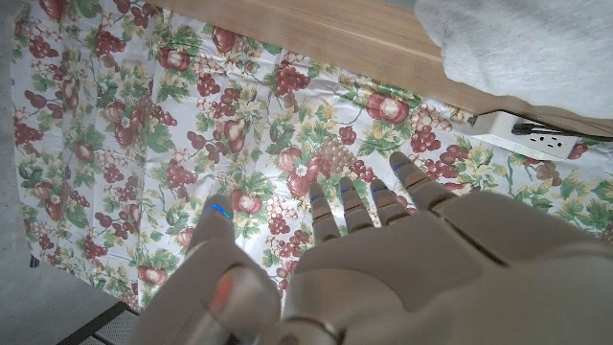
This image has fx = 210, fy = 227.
the surface at 545,180 camera depth: 459 mm.
closer to camera (the surface at 223,172 vs the white power strip located at 527,134): The white power strip located at 527,134.
viewer distance to the surface at 127,252: 708 mm.
camera range to the surface at 220,42: 563 mm.
estimated depth of the surface at 86,272: 742 mm.
the surface at 95,36 camera range: 601 mm.
depth at the surface at 119,212: 691 mm.
the surface at 119,212–the white power strip located at 527,134 distance: 1065 mm.
